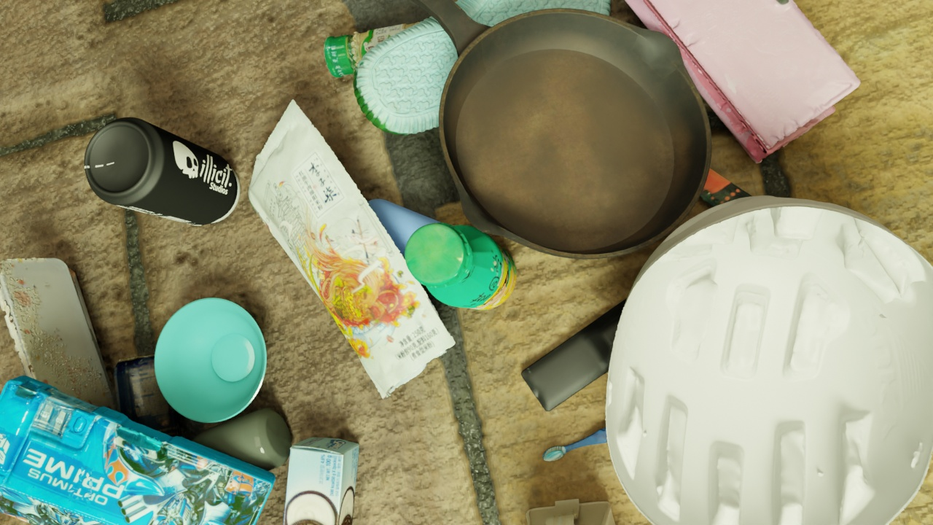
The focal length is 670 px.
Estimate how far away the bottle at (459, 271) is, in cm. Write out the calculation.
Edge pixels: (407, 267), (515, 267)
Real size ≈ 9.0 cm
Size in pixels = 515 − 407 = 108 px
Distance = focal length × real size / size in pixels = 670 × 9.0 / 108 = 55.8 cm
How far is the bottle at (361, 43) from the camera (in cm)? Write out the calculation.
Edge pixels: (325, 39), (415, 23)
Real size ≈ 9.3 cm
Size in pixels = √((415 − 325)² + (39 − 23)²) = 91 px
Distance = focal length × real size / size in pixels = 670 × 9.3 / 91 = 68.5 cm
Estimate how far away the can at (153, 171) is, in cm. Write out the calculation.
Edge pixels: (86, 148), (239, 197)
Real size ≈ 15.7 cm
Size in pixels = √((239 − 86)² + (197 − 148)²) = 161 px
Distance = focal length × real size / size in pixels = 670 × 15.7 / 161 = 65.3 cm
